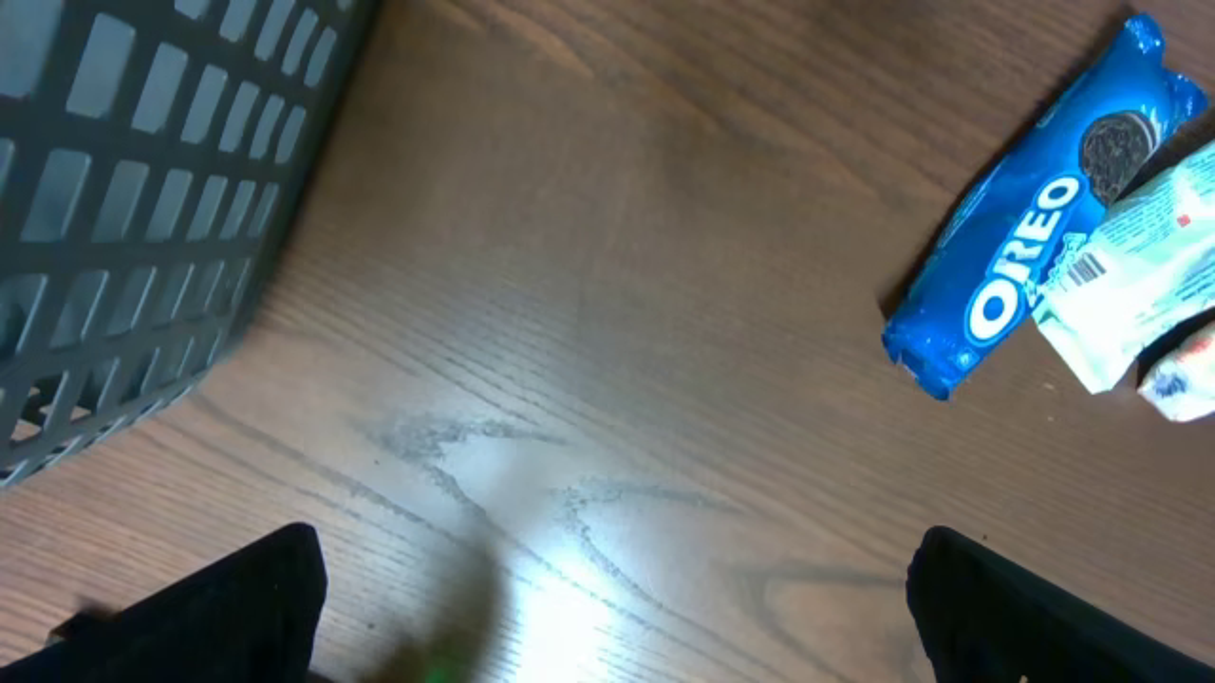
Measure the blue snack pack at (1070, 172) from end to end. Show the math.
Actual size ~ 18.0 cm
Edge pixels: (898, 363), (1165, 69)
Size in pixels = sqrt((1165 - 898)**2 + (363 - 69)**2) = 397 px
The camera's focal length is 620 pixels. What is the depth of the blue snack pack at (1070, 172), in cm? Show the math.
Distance = focal length * actual size / size in pixels = 620 * 18.0 / 397 = 28.1 cm
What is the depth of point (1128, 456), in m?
0.338
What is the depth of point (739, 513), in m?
0.347
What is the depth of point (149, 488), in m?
0.351
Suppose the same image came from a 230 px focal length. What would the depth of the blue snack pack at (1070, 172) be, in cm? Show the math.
Distance = focal length * actual size / size in pixels = 230 * 18.0 / 397 = 10.4 cm
